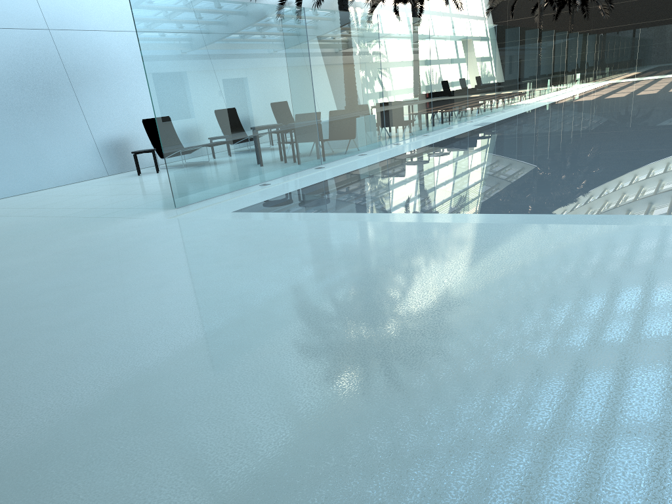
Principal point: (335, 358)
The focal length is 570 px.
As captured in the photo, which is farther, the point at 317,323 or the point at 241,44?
the point at 241,44

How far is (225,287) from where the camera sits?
14.5 ft

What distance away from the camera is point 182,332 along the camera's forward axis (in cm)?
362

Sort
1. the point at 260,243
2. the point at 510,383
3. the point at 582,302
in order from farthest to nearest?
the point at 260,243 > the point at 582,302 > the point at 510,383

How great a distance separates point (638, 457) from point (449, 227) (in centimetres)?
373

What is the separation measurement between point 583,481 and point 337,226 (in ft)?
14.8

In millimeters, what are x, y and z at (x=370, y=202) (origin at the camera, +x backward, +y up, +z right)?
(-7227, 1971, 435)

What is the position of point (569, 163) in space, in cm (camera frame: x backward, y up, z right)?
(-837, 286, 341)

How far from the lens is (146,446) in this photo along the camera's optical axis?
7.95ft

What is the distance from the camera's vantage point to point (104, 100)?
13.9 m

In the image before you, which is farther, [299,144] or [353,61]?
[353,61]

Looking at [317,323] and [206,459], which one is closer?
[206,459]

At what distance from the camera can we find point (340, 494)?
6.56 ft

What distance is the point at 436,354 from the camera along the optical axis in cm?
293

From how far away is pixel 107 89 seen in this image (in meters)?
14.0

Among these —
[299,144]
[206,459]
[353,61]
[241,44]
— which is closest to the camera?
[206,459]

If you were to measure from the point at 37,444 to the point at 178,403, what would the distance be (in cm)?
63

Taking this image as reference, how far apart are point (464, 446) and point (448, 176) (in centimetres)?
709

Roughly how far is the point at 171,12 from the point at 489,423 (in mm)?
7740

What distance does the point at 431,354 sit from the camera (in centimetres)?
294

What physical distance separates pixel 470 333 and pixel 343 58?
9998mm

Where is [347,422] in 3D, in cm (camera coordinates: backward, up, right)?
(-243, -27, 5)

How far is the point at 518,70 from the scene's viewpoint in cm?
2134
